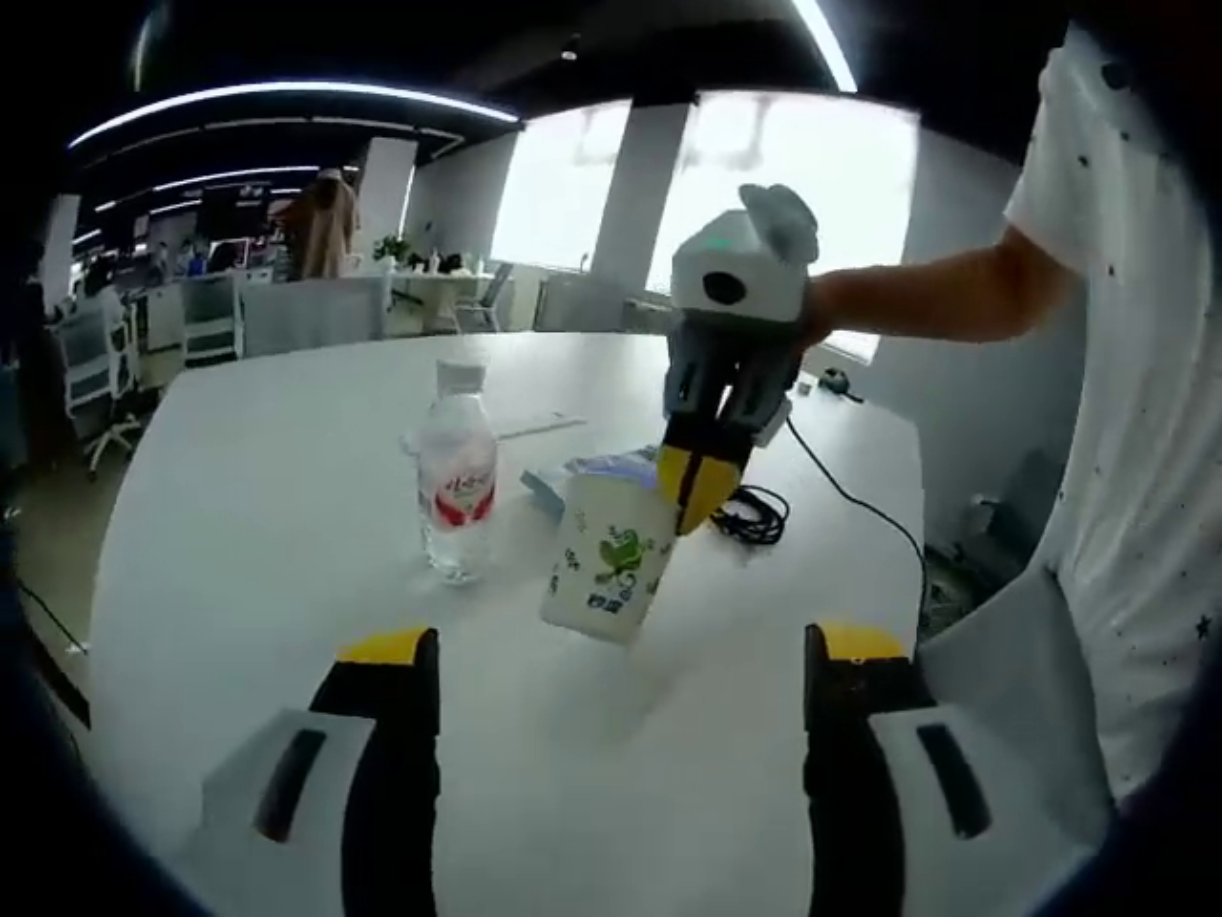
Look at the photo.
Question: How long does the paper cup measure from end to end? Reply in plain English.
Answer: Looks like 8.3 cm.

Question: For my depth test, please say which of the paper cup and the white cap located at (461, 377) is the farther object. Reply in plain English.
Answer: That's the white cap.

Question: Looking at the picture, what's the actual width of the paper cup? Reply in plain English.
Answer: About 5.7 cm, judging by the image.

